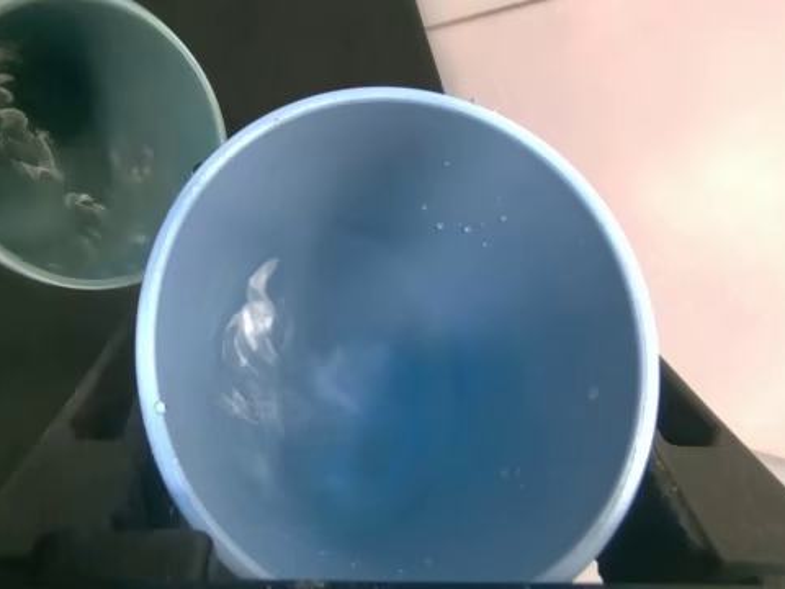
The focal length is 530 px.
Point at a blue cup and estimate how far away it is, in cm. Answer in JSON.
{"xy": [396, 337], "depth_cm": 12.5}
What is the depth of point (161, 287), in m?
0.071
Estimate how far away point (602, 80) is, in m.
0.339
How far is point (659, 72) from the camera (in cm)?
31.6
